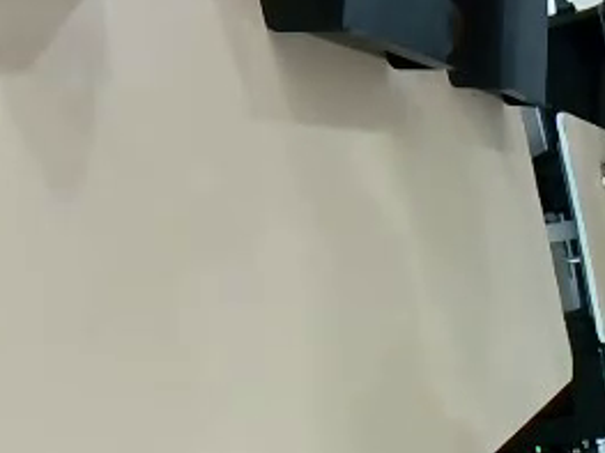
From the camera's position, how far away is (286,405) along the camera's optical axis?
52.8 cm

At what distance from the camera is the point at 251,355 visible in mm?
510

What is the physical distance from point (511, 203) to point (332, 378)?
0.57m

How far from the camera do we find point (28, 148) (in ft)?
1.29

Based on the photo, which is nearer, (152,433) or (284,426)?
(152,433)

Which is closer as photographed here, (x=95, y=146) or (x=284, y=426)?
(x=95, y=146)

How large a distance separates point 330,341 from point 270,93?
0.18 m

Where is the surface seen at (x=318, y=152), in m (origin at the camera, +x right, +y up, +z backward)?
(0.012, 0.057, -0.641)

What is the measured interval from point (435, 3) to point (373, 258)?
240mm

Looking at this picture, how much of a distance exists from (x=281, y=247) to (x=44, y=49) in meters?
0.22

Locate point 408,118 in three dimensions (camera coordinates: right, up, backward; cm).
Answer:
(10.2, 10.7, -81.5)

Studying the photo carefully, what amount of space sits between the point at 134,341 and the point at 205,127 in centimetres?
15.6

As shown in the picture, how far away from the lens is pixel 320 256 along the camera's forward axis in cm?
61.4

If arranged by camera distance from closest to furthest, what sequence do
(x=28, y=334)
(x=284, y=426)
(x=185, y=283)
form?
1. (x=28, y=334)
2. (x=185, y=283)
3. (x=284, y=426)

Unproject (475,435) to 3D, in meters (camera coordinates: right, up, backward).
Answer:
(0.167, -0.205, -0.788)

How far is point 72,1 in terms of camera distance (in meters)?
0.44

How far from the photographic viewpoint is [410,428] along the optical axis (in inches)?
26.49

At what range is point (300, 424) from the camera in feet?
1.76

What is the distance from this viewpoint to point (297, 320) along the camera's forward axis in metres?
0.57

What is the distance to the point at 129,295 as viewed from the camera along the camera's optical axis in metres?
0.43

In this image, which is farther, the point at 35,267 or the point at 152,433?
the point at 152,433

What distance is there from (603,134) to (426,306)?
1987mm

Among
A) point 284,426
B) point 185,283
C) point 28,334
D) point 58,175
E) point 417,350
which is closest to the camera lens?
point 28,334
